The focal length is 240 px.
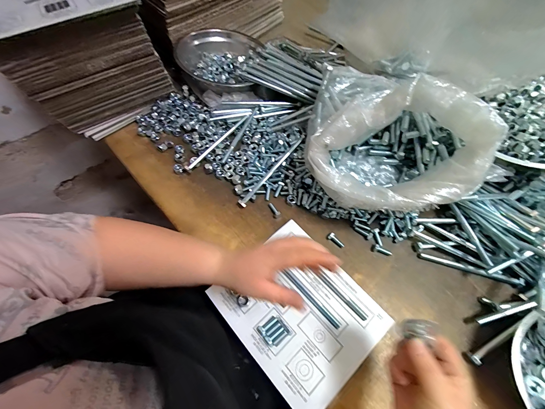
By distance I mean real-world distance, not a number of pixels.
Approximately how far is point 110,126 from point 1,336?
0.487m

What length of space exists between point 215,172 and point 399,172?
0.340m

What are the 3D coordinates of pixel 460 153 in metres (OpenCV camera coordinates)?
(0.254, -0.069, 0.327)

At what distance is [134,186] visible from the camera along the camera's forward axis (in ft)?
3.044

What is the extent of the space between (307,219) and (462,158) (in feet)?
0.798

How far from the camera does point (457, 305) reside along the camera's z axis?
38.2cm

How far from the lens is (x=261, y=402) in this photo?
36.8cm

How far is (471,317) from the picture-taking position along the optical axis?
371 mm

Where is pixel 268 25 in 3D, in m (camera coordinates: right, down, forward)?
(-0.013, -0.516, 0.698)

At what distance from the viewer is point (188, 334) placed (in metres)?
0.249

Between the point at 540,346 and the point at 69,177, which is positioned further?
the point at 69,177

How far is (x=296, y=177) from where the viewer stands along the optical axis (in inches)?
17.81

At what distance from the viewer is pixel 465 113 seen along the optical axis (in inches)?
12.16

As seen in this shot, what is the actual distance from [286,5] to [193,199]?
71.0 centimetres

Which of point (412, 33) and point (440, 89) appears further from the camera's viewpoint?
point (412, 33)

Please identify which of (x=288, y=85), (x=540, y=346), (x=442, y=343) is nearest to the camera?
(x=442, y=343)

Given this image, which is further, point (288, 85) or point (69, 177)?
point (69, 177)

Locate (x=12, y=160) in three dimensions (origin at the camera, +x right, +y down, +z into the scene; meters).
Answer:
(-0.674, -0.115, 0.629)

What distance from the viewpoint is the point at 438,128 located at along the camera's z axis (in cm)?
37.7

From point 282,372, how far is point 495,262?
36.0 centimetres

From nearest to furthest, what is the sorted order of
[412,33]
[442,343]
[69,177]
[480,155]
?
[442,343] → [480,155] → [412,33] → [69,177]

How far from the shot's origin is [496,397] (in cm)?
32.9

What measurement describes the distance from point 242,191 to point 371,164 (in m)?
0.237
